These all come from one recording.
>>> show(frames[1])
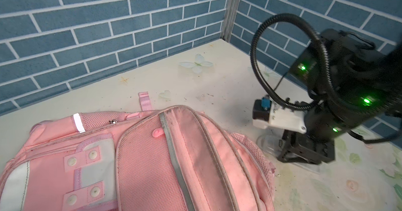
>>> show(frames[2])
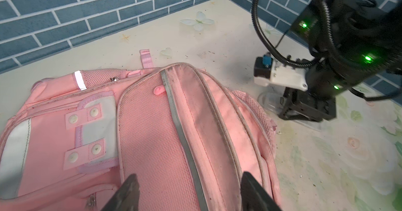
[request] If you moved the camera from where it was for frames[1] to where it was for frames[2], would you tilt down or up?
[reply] down
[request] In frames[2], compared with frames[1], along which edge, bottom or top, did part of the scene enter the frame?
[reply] bottom
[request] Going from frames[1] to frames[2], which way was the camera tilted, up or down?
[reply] down
